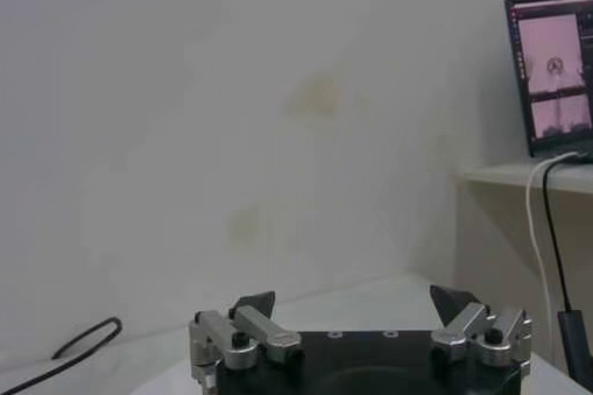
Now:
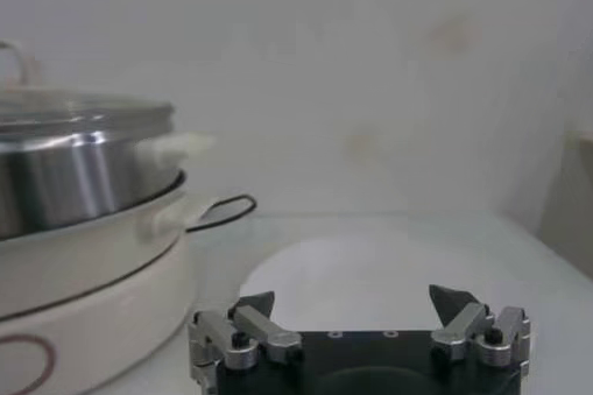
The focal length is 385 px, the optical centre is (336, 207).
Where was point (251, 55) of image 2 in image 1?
[93, 155]
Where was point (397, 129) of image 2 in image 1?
[279, 206]
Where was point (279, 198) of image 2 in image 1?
[157, 309]
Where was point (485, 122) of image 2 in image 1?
[369, 181]
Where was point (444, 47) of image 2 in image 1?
[308, 114]
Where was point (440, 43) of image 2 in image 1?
[303, 111]
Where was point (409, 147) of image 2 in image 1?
[296, 222]
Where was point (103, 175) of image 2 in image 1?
out of view
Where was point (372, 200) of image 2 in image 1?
[268, 288]
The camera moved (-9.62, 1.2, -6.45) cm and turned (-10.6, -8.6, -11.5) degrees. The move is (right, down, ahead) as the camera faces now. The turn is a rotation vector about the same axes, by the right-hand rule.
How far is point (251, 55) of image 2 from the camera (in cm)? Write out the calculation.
In image 1: (93, 155)
Lens distortion: small
With the camera's turn undone = (93, 155) rotated by (10.6, 8.6, 11.5) degrees = (178, 46)
Disparity in x = 178 - 251 = -73 px
Pixels from centre = 178 - 336 = -158 px
Depth = (focal length * move right - pixels from centre * move ahead) / disparity = (385 * (-9.62) - (-158) * (-6.45)) / (-73) = (-3703.7 - 1019.1) / (-73) = -4722.8 / (-73) = 64.7 cm
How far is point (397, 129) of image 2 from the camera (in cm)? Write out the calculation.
In image 1: (279, 206)
Lens distortion: small
With the camera's turn undone = (279, 206) rotated by (10.6, 8.6, 11.5) degrees = (345, 129)
Disparity in x = 345 - 397 = -52 px
Pixels from centre = 345 - 336 = 9 px
Depth = (focal length * move right - pixels from centre * move ahead) / disparity = (385 * (-9.62) - 9 * (-6.45)) / (-52) = (-3703.7 - (-58.05)) / (-52) = -3645.65 / (-52) = 70.1 cm
